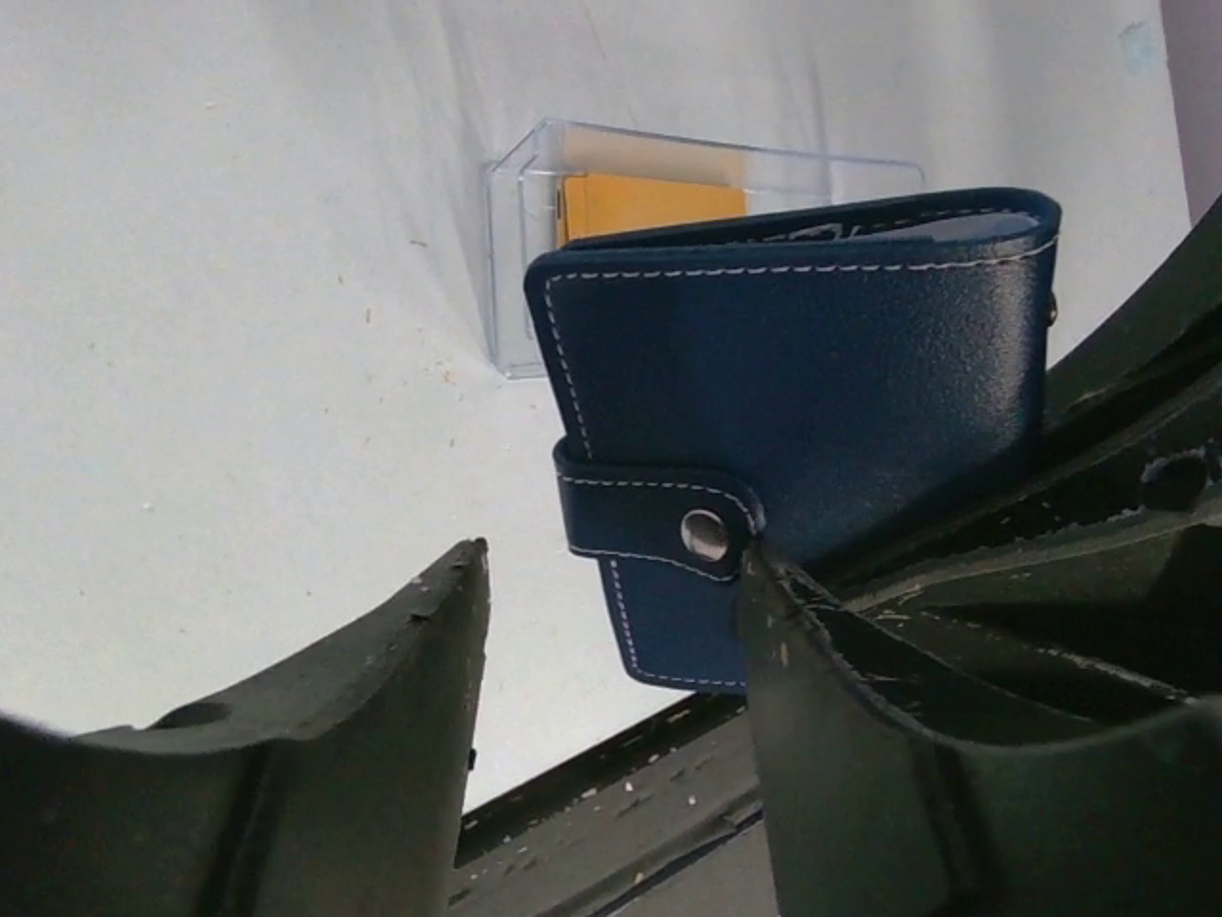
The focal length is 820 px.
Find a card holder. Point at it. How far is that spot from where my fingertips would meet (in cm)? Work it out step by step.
Where the fingertips would meet: at (608, 565), depth: about 14.9 cm
Card holder: at (793, 354), depth: about 12.1 cm
Forward = object depth - fingertip depth = 12.1 - 14.9 = -2.8 cm
Right of the fingertips: about 2.8 cm
Down from the fingertips: about -3.5 cm
Total distance = sqrt(forward^2 + right^2 + down^2) = sqrt((-2.8)^2 + 2.8^2 + (-3.5)^2) = 5.3 cm
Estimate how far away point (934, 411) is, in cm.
12.2
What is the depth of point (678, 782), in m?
0.411
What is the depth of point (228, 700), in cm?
8.2
